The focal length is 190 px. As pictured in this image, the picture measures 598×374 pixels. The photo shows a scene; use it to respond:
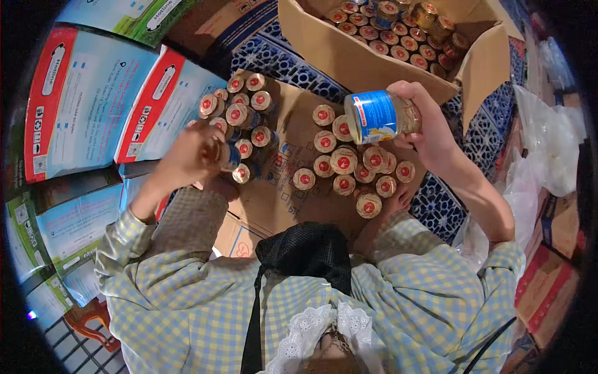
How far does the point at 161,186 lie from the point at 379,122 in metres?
0.280

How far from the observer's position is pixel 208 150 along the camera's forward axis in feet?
0.918

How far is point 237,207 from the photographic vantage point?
533 millimetres

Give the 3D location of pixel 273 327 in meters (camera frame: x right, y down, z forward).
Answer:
(-0.035, 0.185, 0.203)

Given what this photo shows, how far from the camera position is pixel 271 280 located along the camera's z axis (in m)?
0.299

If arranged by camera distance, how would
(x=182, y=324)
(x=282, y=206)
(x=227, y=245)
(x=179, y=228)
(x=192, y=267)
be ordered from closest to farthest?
(x=182, y=324) → (x=192, y=267) → (x=179, y=228) → (x=282, y=206) → (x=227, y=245)

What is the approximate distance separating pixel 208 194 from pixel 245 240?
198 millimetres

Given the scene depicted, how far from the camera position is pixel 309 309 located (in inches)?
8.11

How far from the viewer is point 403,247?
296 millimetres

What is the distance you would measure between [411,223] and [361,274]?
127 millimetres

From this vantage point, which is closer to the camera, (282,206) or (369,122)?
(369,122)

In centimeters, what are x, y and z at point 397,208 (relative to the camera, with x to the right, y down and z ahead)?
(24.7, 5.2, 43.6)

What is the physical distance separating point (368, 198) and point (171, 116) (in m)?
0.479

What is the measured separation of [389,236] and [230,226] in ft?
1.467

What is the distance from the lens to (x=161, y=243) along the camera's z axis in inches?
10.03

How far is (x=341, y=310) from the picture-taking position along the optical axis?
187 millimetres

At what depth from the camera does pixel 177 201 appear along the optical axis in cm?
38.2

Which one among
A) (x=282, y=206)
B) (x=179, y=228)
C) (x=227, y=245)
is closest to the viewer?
(x=179, y=228)

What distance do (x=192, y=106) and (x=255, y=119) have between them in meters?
0.190

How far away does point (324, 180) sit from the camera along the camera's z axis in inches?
19.07

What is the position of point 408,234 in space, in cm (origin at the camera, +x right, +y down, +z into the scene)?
(19.0, 8.2, 29.0)

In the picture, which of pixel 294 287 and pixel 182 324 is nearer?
pixel 182 324

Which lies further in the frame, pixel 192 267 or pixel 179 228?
pixel 179 228
